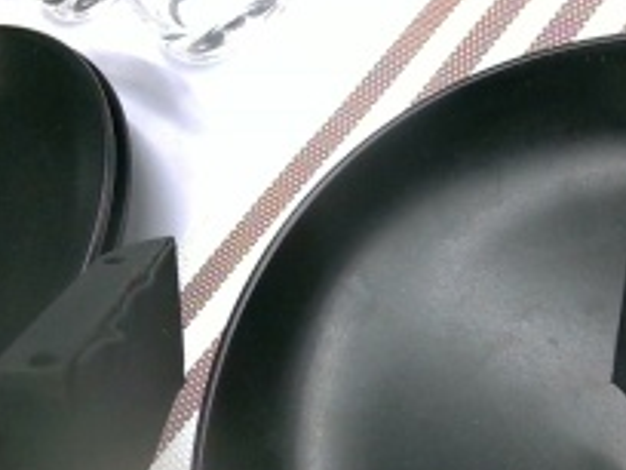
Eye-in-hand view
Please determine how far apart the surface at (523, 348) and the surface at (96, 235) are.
around 12.5 cm
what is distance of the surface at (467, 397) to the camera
around 16.6 cm
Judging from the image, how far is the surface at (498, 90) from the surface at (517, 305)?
around 6.1 cm
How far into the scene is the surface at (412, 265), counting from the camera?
around 18.5 cm
